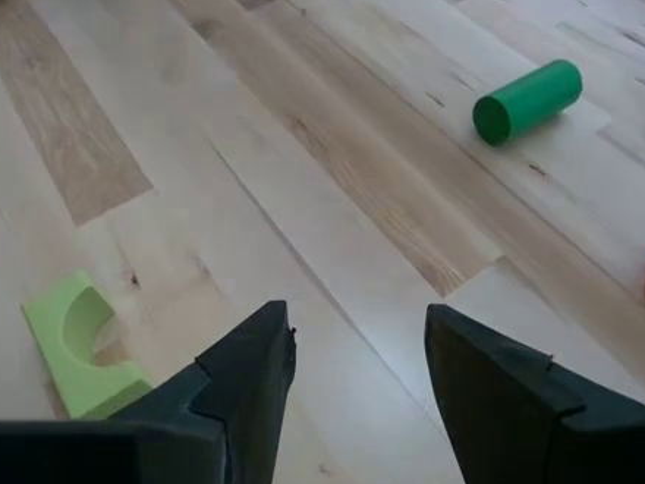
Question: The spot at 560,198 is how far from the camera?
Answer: 0.268 m

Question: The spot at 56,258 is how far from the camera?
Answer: 0.244 m

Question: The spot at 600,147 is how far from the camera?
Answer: 0.288 m

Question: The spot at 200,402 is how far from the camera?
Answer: 0.062 m

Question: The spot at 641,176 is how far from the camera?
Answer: 0.276 m

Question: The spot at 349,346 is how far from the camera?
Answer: 0.221 m

